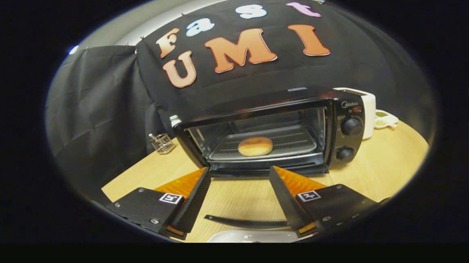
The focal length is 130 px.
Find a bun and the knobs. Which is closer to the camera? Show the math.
Bun: at (255, 146), depth ≈ 26.7 cm
Knobs: at (351, 126), depth ≈ 15.9 cm
Comparison: 15.9 < 26.7
Closer: knobs
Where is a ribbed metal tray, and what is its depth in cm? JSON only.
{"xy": [293, 140], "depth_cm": 29.2}
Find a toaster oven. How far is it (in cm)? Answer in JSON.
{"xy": [268, 134], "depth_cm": 36.4}
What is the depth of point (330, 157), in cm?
20.8
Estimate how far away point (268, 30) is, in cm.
64.5
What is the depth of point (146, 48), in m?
0.870
